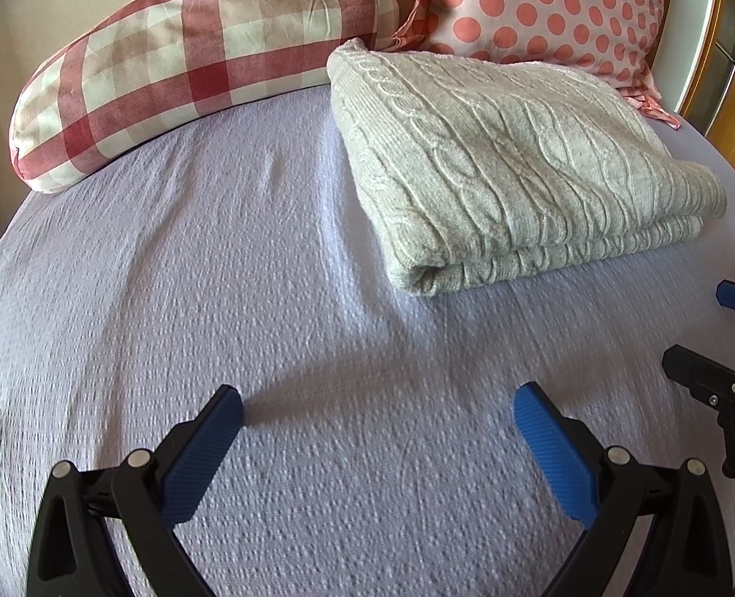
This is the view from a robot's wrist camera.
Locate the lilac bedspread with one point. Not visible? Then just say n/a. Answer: (221, 281)
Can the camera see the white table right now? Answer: No
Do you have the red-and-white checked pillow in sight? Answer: Yes
